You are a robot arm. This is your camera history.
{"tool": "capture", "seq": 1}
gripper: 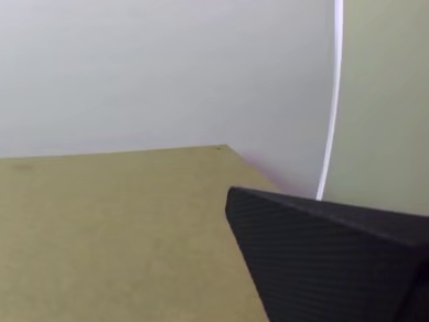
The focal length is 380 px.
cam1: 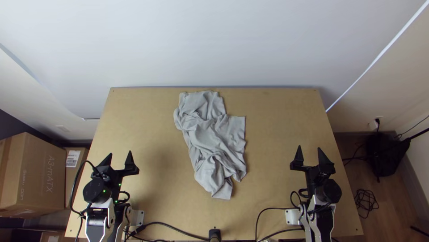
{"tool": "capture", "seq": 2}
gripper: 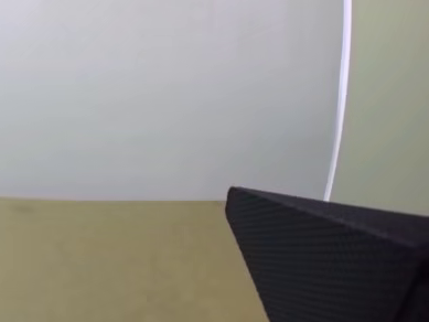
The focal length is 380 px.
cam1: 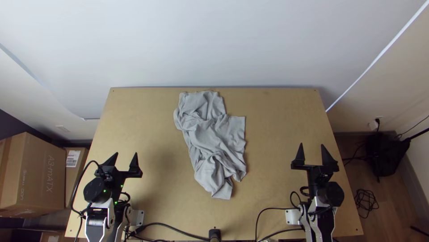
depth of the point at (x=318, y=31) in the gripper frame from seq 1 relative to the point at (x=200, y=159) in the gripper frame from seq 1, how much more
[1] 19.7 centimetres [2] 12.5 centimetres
[2] 12.5 centimetres
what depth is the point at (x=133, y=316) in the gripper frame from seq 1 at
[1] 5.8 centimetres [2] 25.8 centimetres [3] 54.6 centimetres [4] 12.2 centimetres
[2] 25.8 centimetres
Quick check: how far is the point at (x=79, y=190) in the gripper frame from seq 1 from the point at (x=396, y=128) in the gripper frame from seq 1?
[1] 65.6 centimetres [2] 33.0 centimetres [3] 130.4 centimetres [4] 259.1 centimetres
[1] 65.6 centimetres
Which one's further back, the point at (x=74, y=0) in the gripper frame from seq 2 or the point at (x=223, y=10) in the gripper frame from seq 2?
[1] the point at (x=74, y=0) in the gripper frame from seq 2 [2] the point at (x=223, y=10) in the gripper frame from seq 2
[2] the point at (x=223, y=10) in the gripper frame from seq 2
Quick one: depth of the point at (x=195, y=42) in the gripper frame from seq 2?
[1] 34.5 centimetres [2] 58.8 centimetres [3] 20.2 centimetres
[2] 58.8 centimetres
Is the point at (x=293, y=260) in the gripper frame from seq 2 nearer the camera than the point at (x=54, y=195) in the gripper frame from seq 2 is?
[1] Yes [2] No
[1] Yes
